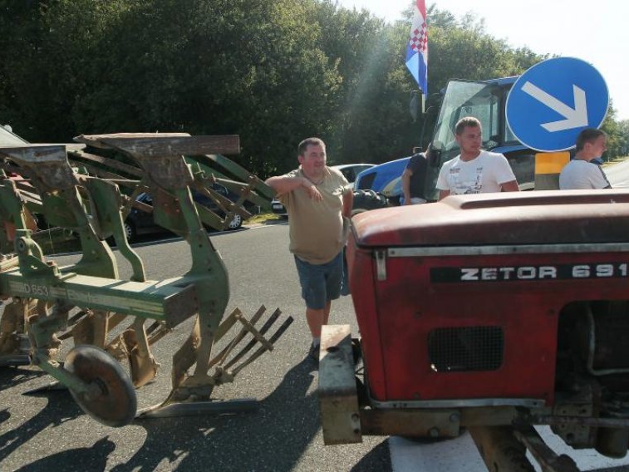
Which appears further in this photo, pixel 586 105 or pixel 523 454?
pixel 586 105

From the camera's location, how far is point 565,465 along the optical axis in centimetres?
184

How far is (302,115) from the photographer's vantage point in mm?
20794

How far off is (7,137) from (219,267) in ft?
10.8

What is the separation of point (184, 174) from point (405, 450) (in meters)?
1.99

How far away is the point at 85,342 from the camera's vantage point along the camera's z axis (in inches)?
157

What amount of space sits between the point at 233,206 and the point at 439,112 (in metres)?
4.51

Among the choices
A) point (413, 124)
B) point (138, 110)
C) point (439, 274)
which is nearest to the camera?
point (439, 274)

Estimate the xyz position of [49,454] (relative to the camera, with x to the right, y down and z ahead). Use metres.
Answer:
(-1.55, 1.28, 3.11)

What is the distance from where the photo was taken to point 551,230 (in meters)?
1.88

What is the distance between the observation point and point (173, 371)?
3367 mm

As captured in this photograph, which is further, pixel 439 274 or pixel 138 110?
pixel 138 110

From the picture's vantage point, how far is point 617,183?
2585cm

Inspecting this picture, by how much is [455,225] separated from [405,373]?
58cm

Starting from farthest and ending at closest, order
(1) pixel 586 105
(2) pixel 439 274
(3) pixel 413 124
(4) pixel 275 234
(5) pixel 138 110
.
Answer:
(3) pixel 413 124, (5) pixel 138 110, (4) pixel 275 234, (1) pixel 586 105, (2) pixel 439 274

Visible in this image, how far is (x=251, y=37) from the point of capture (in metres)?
19.5

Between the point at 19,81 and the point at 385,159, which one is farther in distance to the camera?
the point at 385,159

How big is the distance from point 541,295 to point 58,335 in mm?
4371

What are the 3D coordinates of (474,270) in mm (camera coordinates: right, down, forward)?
(567, 123, 1903)

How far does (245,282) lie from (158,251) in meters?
3.72

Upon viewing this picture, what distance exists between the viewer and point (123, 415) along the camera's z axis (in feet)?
9.41

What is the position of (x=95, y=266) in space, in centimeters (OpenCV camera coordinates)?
(-144, 20, 350)

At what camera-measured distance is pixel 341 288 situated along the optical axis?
15.2ft
